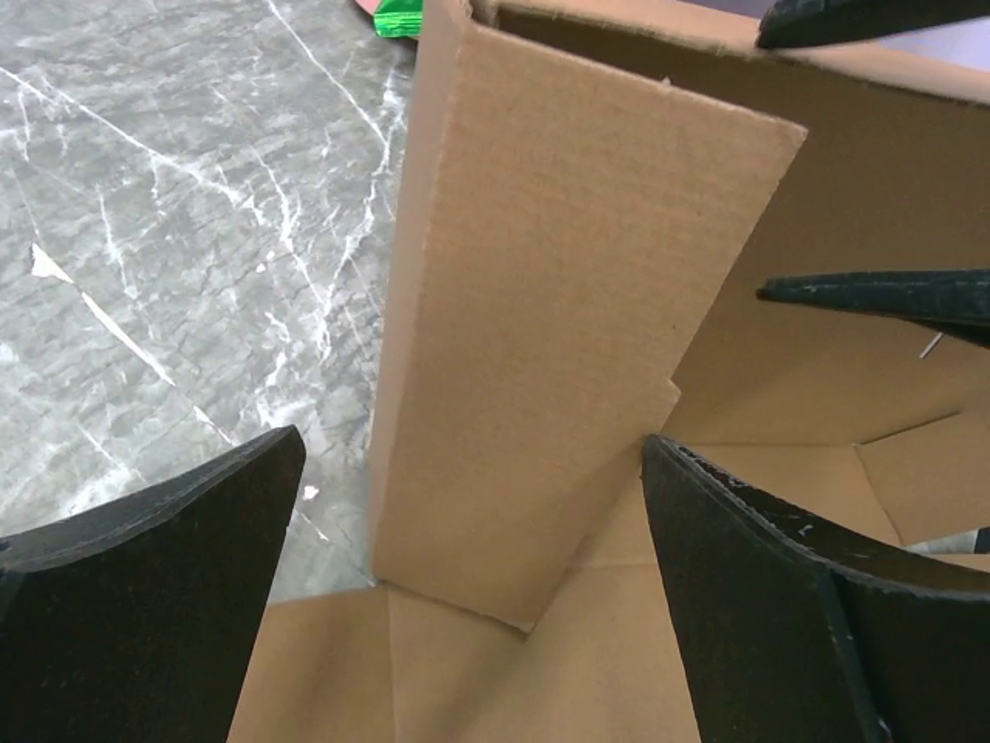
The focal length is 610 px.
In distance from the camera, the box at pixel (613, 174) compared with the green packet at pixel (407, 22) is closer.
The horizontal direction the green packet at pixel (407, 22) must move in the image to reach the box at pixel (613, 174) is right.
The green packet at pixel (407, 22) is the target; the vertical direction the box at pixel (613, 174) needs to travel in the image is up.
